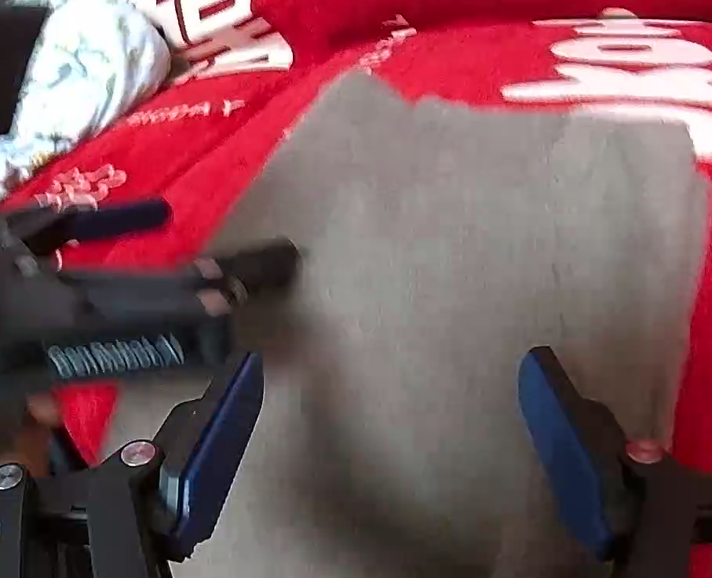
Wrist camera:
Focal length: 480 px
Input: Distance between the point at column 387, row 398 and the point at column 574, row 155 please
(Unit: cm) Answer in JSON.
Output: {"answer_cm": 12}
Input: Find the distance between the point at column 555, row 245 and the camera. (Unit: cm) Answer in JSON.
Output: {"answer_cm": 15}
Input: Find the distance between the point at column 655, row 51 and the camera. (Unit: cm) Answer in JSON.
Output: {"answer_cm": 29}
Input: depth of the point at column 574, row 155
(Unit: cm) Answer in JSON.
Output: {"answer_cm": 17}
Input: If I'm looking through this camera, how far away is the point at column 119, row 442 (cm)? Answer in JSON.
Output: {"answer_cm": 18}
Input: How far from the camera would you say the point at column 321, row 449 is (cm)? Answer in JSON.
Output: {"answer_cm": 14}
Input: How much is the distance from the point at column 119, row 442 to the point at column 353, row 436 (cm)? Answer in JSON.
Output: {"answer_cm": 11}
